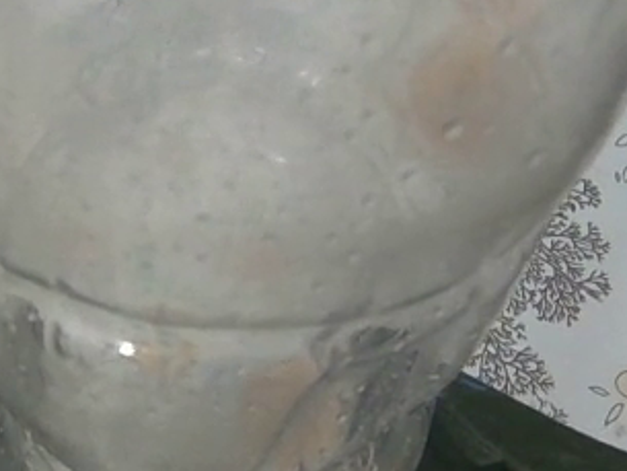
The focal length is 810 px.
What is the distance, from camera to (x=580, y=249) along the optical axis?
0.240m

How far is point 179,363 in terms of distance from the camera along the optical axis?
5.6 centimetres

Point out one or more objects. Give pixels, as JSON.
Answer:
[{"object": "clear bottle", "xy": [235, 130]}]

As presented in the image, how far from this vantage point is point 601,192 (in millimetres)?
247

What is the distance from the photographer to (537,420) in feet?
0.311

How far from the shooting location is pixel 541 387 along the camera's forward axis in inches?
8.94

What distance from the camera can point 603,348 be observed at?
0.762 ft

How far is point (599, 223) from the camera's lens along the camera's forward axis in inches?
9.59

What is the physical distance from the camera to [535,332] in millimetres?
232
